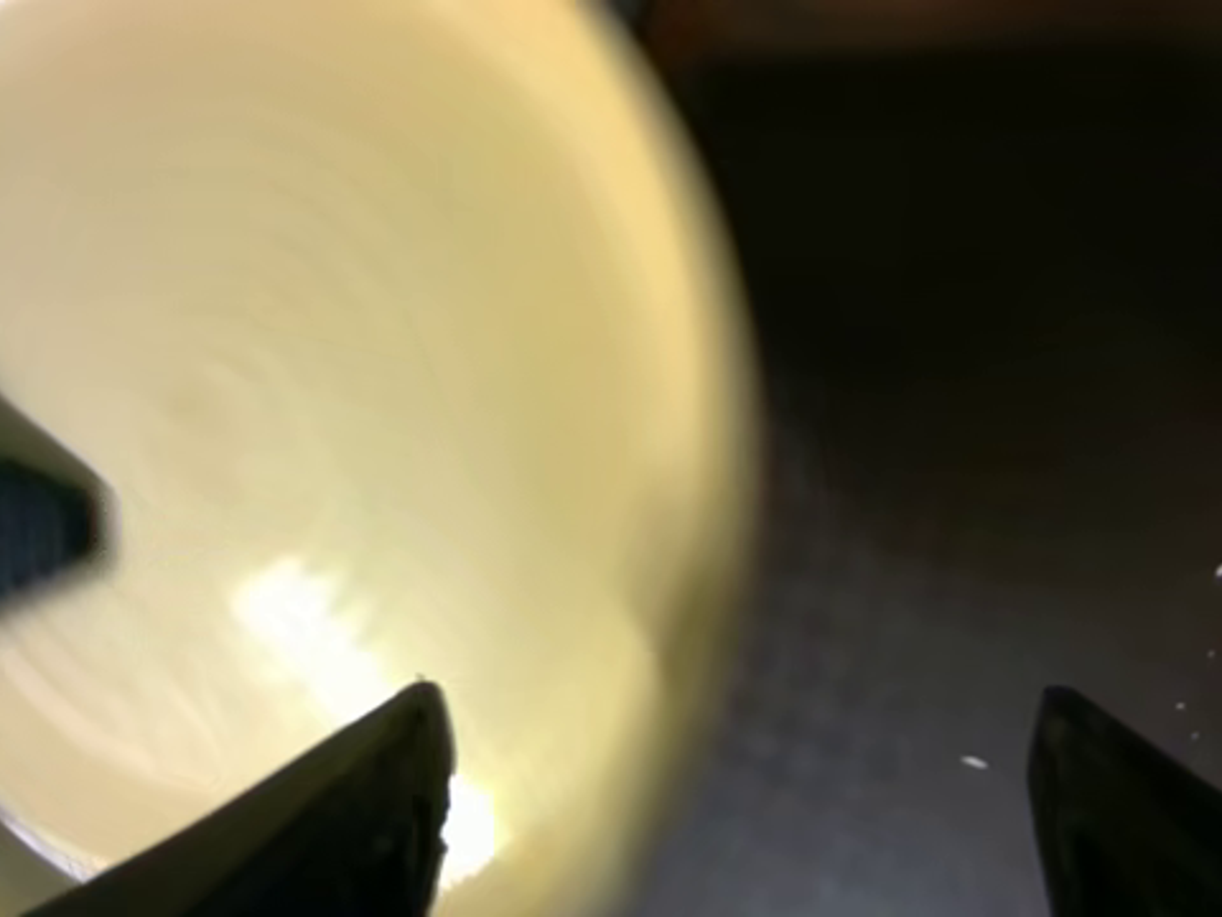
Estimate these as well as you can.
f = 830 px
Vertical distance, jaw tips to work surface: 7.3 inches
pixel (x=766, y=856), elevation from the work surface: 0.0 inches
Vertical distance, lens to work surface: 10.7 inches
